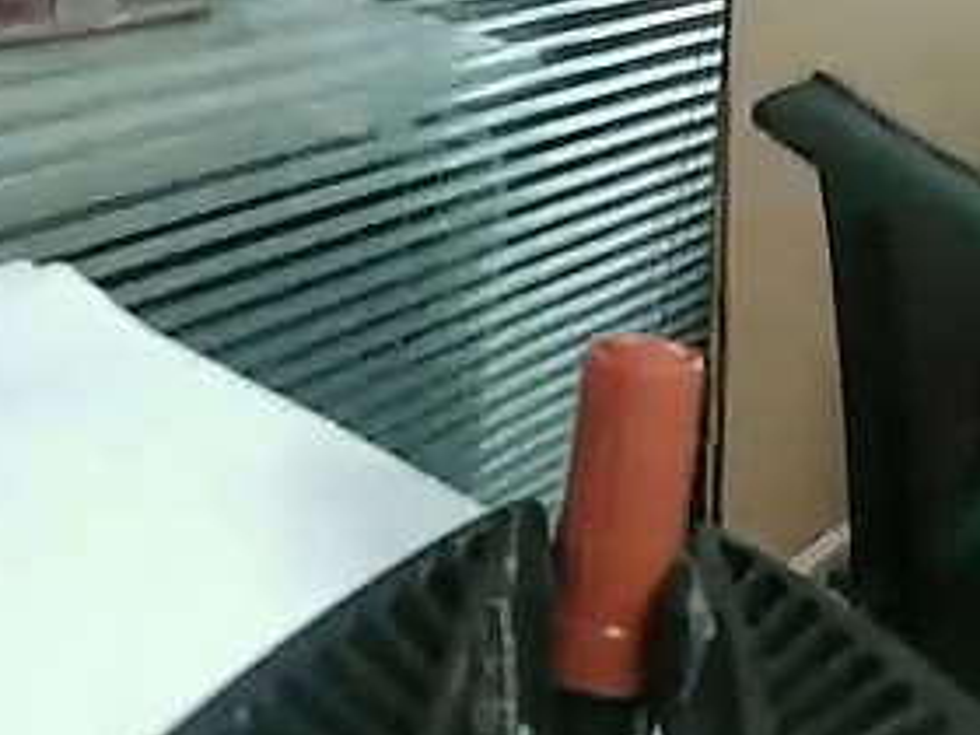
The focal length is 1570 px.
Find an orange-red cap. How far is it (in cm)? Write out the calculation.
Position in the image: (631, 449)
Edge pixels: (599, 698), (652, 334)
Apparent span = √((652 - 599)² + (698 - 334)²) = 368 px
True span ≈ 3.1 cm
Distance = focal length · true span / apparent span = 1570 · 3.1 / 368 = 13.2 cm
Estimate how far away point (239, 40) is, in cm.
83.7
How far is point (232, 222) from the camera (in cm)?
88.1
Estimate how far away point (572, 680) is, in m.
0.133
